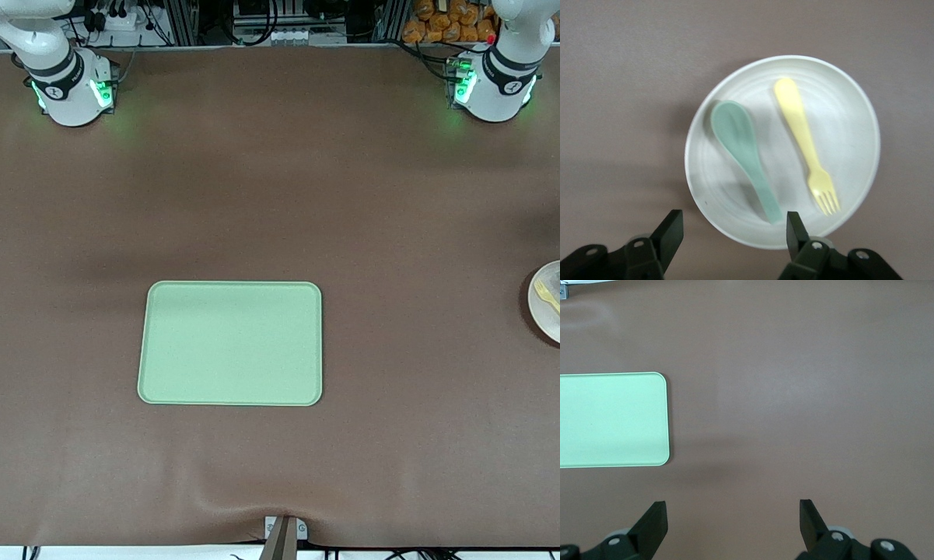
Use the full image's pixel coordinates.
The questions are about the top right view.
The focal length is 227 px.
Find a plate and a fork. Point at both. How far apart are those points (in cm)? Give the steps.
Plate: pixel (852, 111), depth ≈ 24.7 cm
Fork: pixel (806, 143), depth ≈ 24.5 cm
Gap in the image plane ≈ 6.2 cm
Depth gap = 24.7 − 24.5 = 0.2 cm
Straight-line distance = √(gap in the image plane² + depth gap²) = √(6.2² + 0.2²) = 6.2 cm
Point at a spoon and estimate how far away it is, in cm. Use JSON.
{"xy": [746, 157], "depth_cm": 23.6}
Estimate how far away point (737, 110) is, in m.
0.22
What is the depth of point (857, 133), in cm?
25.4
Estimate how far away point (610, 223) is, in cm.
23.3
